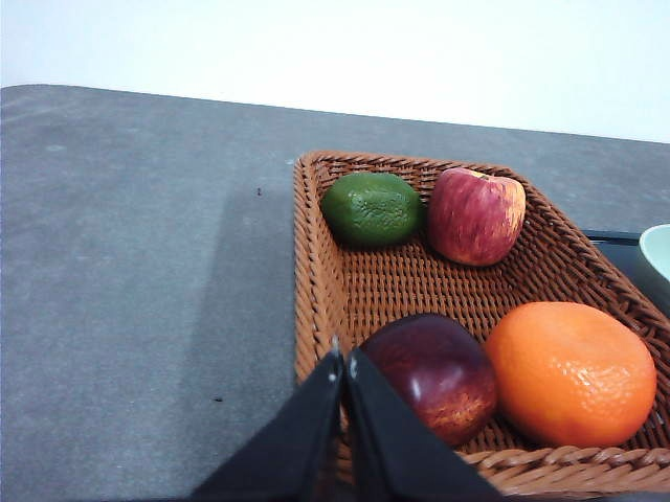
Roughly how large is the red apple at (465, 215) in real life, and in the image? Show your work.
Real size: about 6.8 cm
Edge pixels: (428, 208), (520, 227)
Size in the image = sqrt((520 - 428)^2 + (227 - 208)^2) = 94 px
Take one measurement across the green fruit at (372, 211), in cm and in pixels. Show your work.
Real size: about 5.6 cm
Edge pixels: (372, 173), (372, 246)
Size in the image = 246 - 173 = 73 px
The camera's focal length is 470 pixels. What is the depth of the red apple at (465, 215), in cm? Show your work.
Distance from the camera = focal length * real size / size in the image = 470 * 6.8 / 94 = 34.0 cm
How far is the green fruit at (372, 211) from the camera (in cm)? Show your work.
Distance from the camera = focal length * real size / size in the image = 470 * 5.6 / 73 = 36.1 cm
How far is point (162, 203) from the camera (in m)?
0.426
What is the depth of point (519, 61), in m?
0.696
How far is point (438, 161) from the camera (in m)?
0.414
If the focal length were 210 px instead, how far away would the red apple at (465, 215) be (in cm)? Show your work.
Distance from the camera = focal length * real size / size in the image = 210 * 6.8 / 94 = 15.2 cm
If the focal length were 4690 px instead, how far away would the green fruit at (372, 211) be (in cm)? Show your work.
Distance from the camera = focal length * real size / size in the image = 4690 * 5.6 / 73 = 359.8 cm
